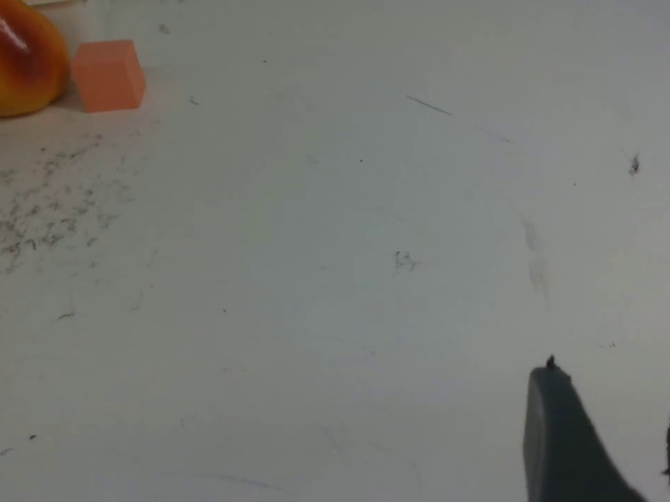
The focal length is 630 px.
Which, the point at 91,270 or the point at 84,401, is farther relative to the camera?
the point at 91,270

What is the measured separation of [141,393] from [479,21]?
40.5 centimetres

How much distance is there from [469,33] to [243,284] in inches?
12.19

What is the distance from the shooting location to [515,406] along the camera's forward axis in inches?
9.83

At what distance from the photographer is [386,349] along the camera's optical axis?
27.7cm

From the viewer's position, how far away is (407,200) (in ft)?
1.161

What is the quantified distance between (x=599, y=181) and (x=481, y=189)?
0.218ft

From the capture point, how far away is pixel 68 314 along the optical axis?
0.312m

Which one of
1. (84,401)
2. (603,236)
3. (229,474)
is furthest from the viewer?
(603,236)

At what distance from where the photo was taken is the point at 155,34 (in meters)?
0.551

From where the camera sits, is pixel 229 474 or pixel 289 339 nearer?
pixel 229 474

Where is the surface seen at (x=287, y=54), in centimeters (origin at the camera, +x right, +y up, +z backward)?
(-3.6, 15.4, -50.2)

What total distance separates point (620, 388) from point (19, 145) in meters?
0.392

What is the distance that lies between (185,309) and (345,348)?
8.2 centimetres

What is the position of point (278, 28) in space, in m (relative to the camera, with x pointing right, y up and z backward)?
(-0.047, 0.187, -0.542)

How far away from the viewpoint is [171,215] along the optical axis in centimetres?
36.2

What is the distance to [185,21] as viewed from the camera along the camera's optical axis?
567 mm

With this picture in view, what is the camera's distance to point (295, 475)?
0.237 meters

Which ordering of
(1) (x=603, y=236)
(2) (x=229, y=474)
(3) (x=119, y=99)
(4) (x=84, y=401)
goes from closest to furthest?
(2) (x=229, y=474), (4) (x=84, y=401), (1) (x=603, y=236), (3) (x=119, y=99)

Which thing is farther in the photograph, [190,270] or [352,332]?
[190,270]

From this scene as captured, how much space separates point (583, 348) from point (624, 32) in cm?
32.6

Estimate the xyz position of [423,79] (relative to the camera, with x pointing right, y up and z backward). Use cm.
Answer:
(6.4, 12.4, -45.5)

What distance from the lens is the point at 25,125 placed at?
1.486ft
